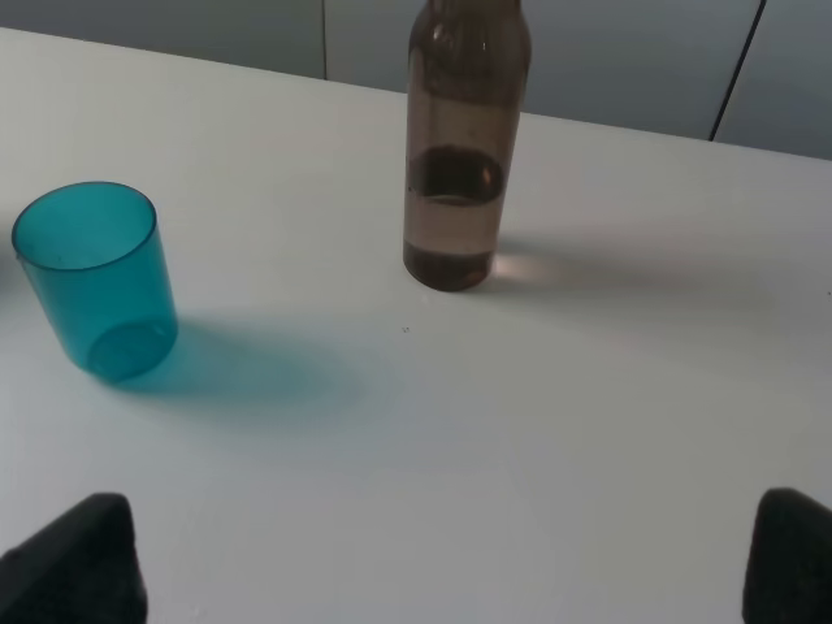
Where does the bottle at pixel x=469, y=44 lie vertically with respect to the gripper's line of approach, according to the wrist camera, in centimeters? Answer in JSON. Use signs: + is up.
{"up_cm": 4.5}
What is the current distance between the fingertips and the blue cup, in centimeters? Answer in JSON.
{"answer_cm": 37.3}
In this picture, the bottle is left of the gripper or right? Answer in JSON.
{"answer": "right"}
